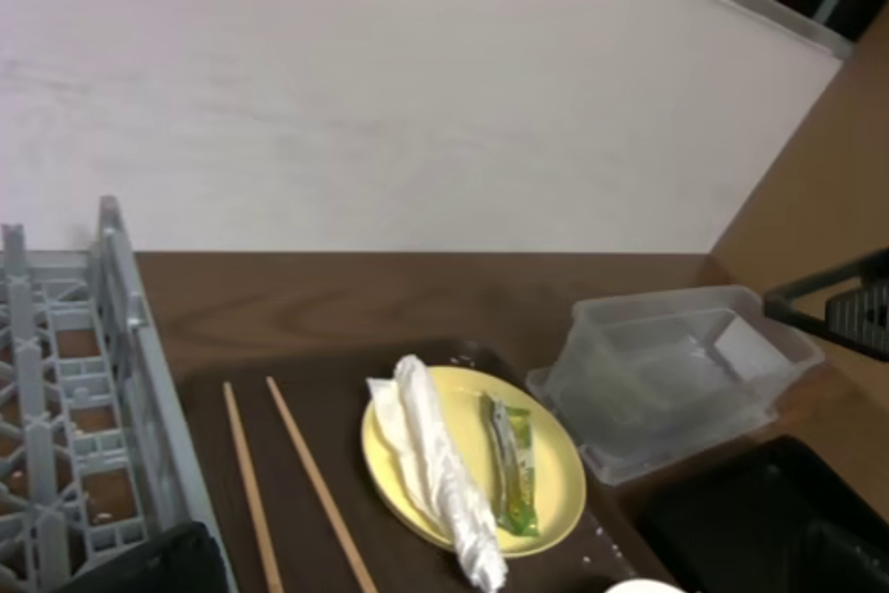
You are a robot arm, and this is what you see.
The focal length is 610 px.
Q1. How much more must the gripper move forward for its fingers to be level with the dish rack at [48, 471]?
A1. Looks like 16.6 centimetres.

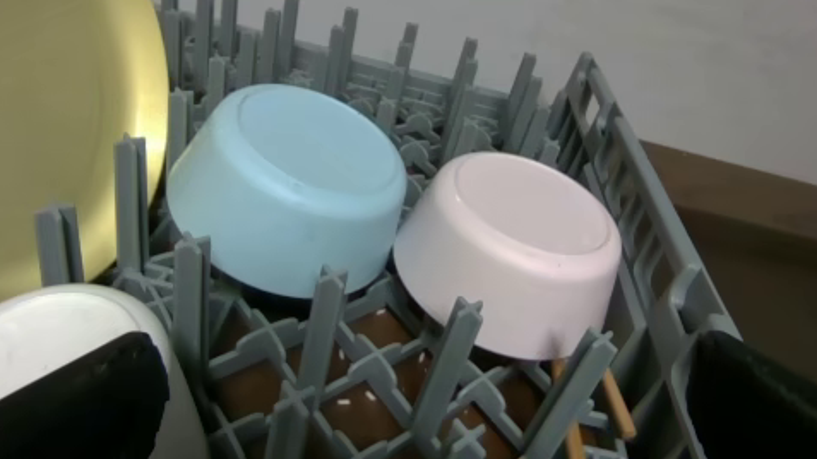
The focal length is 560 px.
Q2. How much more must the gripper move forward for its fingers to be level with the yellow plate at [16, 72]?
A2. Looks like 16.7 centimetres.

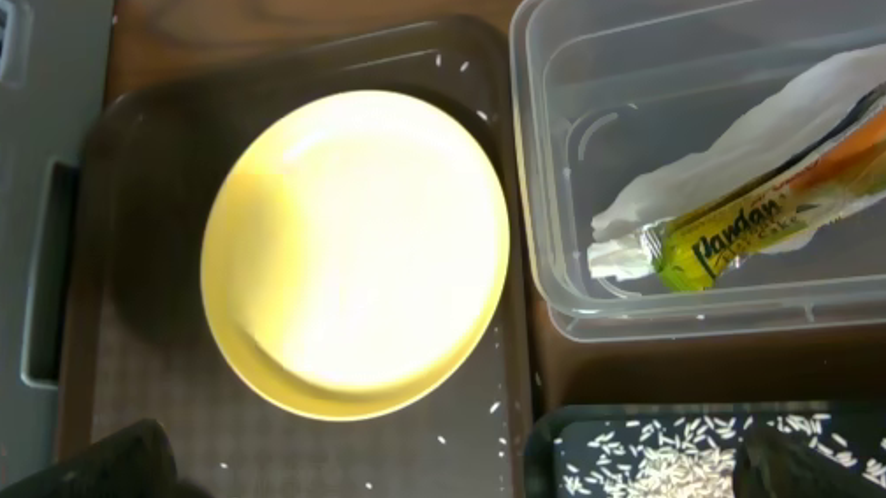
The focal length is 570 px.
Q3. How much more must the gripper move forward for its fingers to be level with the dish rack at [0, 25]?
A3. Looks like 32.0 centimetres.

